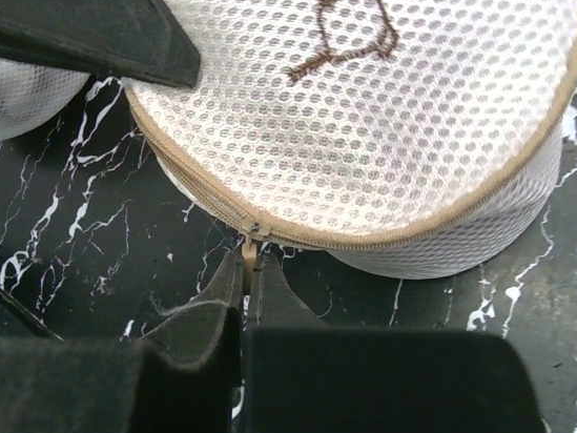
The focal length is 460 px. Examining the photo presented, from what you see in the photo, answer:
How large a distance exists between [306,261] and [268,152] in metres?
0.154

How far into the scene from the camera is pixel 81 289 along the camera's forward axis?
1.130 feet

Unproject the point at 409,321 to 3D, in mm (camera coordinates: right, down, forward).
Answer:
(68, 59, 260)

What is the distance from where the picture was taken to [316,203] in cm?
14.0

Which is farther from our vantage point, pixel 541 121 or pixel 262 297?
pixel 541 121

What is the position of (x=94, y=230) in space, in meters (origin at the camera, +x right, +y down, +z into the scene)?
(-0.153, 0.011, 0.354)

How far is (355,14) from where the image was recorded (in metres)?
0.145

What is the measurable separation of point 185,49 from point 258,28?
2.5 centimetres

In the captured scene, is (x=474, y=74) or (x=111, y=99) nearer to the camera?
(x=474, y=74)

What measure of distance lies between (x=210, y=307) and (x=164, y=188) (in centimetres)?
26.1

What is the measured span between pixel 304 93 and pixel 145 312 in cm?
23.1

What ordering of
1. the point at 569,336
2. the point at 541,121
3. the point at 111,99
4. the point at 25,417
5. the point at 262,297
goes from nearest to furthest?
the point at 25,417, the point at 262,297, the point at 541,121, the point at 569,336, the point at 111,99

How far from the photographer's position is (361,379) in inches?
1.25

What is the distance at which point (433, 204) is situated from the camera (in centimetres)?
13.6

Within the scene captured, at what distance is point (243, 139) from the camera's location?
0.147m

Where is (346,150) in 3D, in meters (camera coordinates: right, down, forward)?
(0.018, -0.020, 0.140)

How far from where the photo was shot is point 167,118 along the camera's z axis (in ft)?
0.493

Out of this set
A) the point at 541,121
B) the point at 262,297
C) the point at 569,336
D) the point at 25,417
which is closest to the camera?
the point at 25,417

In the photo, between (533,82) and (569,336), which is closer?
(533,82)

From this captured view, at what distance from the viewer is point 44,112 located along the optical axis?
1.202ft

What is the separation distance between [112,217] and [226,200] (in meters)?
0.238

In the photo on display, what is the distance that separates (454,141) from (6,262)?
382mm

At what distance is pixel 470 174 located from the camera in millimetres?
135
